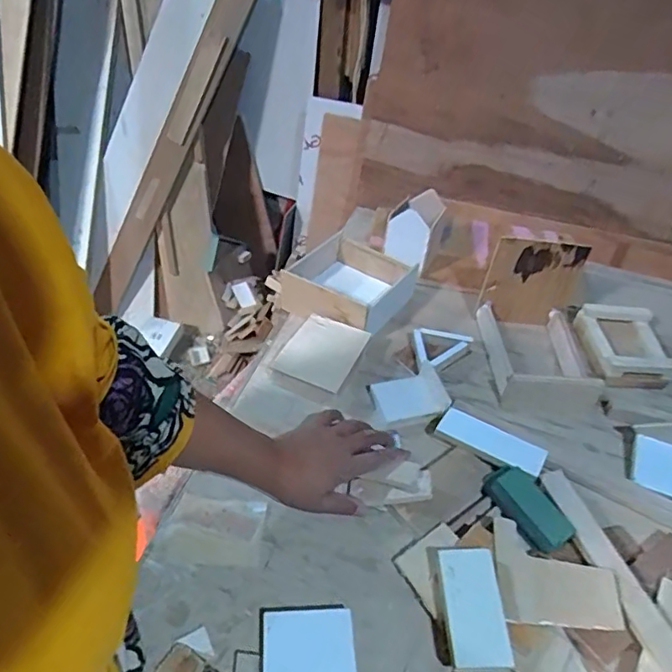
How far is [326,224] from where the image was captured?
5.117 ft

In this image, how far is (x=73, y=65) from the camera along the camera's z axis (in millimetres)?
1480

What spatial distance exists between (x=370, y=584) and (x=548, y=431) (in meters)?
0.305

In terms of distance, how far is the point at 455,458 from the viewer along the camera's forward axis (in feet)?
2.065

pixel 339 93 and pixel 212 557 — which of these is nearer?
pixel 212 557

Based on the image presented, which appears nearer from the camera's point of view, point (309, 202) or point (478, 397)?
point (478, 397)

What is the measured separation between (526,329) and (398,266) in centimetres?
21.1

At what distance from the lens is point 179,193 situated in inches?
61.69

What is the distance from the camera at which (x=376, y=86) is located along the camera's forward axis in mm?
1368

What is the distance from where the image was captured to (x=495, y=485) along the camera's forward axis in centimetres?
57.9

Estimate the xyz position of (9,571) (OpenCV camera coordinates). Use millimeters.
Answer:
(-125, 90, 207)

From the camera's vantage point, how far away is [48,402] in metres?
0.240

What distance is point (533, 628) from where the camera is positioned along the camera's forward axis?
1.607ft

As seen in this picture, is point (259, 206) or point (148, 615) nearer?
point (148, 615)

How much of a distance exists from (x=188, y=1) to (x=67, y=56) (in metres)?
0.390

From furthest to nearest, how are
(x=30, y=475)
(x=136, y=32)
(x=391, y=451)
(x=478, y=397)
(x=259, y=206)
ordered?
(x=259, y=206), (x=136, y=32), (x=478, y=397), (x=391, y=451), (x=30, y=475)

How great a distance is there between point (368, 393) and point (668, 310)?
54.2 centimetres

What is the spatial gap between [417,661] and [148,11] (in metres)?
1.461

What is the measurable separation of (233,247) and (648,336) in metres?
1.188

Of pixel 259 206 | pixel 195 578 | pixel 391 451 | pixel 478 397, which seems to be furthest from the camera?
pixel 259 206

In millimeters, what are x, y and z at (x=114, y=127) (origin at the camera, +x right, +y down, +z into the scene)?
(-590, -553, 1479)

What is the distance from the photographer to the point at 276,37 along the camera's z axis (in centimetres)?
138.5

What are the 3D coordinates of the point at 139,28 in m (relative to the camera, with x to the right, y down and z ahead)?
(-0.481, -0.750, 1.367)
